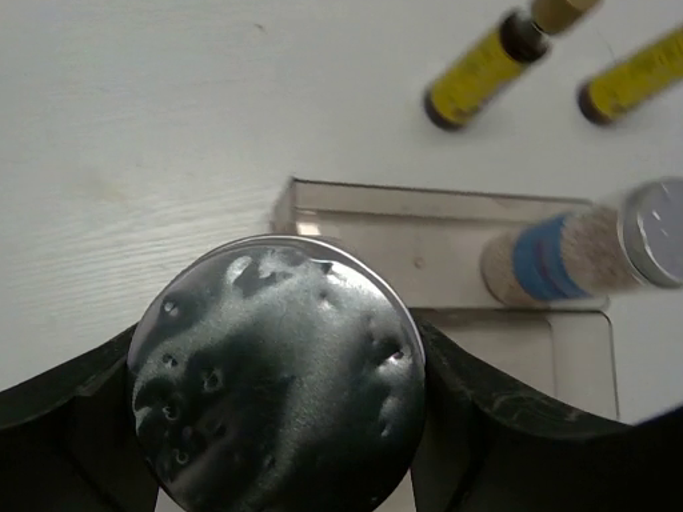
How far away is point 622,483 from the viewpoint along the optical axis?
4.8 cm

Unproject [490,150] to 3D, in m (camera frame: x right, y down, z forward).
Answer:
(0.121, -0.087, 0.437)

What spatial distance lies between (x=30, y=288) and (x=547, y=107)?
16.86 inches

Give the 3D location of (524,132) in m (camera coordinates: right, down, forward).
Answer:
(0.153, -0.103, 0.449)

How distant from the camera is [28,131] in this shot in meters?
0.34

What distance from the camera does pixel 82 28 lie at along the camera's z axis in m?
0.36

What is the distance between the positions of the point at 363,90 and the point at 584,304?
0.25 metres

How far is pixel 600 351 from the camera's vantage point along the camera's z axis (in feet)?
1.43

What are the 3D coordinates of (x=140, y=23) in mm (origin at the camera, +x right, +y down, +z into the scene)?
(-147, -170, 374)

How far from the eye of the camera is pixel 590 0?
29.0 centimetres

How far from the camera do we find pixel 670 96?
49.9 cm

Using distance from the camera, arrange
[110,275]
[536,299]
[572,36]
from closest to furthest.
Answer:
[110,275] < [536,299] < [572,36]

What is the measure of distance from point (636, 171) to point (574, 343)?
0.551 ft

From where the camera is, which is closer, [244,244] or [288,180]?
[244,244]

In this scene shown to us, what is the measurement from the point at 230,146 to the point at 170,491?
1.027ft

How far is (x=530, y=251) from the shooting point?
371 mm

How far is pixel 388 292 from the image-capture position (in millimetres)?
104

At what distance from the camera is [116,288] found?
0.34 metres

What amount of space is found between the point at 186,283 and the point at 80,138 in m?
0.30

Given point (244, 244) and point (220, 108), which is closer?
point (244, 244)

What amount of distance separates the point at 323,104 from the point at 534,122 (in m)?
0.18

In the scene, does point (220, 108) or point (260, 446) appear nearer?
point (260, 446)

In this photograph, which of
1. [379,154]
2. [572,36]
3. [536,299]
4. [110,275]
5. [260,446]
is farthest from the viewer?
[572,36]
